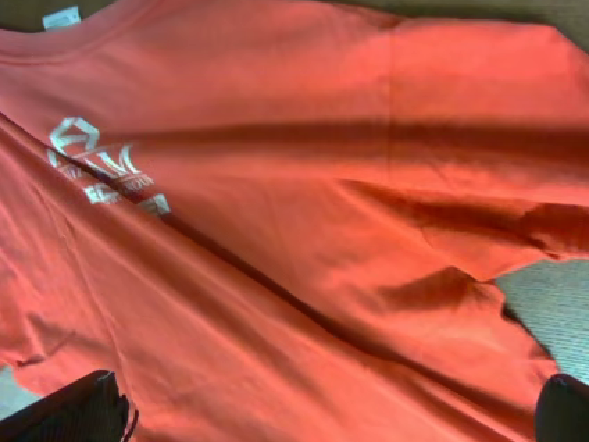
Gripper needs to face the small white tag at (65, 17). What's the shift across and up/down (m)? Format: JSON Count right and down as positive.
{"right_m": -0.198, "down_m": -0.078}
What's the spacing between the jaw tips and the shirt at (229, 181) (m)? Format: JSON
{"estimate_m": 0.250}
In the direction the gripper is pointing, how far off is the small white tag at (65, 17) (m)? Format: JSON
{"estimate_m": 0.295}
